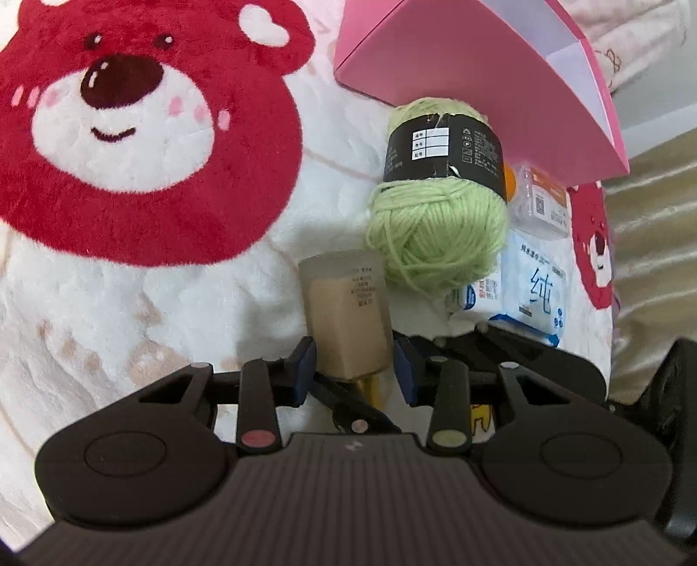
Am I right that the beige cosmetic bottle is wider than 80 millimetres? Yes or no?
no
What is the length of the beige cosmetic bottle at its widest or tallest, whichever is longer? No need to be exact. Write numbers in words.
sixty millimetres
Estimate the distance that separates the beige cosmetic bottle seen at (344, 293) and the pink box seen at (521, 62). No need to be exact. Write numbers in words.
one hundred sixty-five millimetres
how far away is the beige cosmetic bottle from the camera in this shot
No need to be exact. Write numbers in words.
one hundred fifty millimetres
